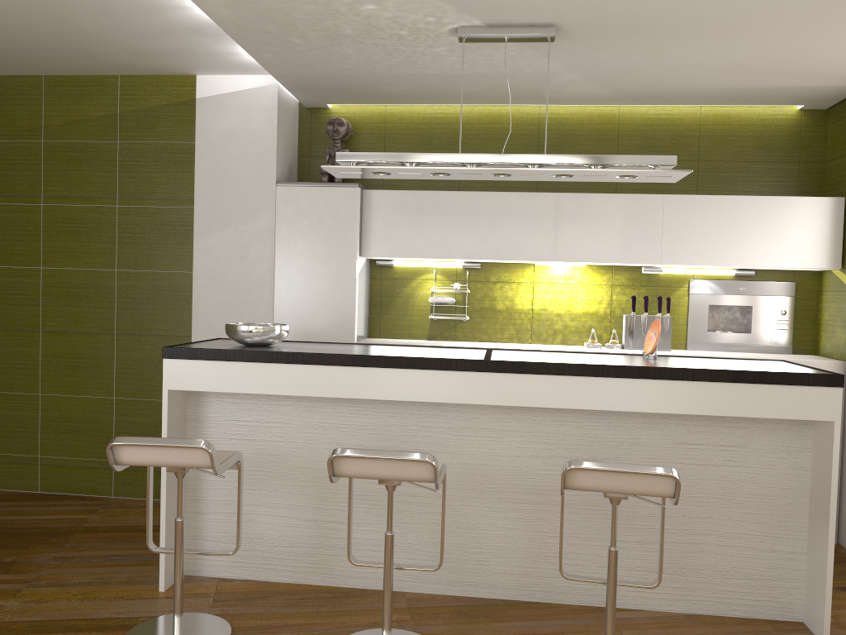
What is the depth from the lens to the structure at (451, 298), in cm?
495.5
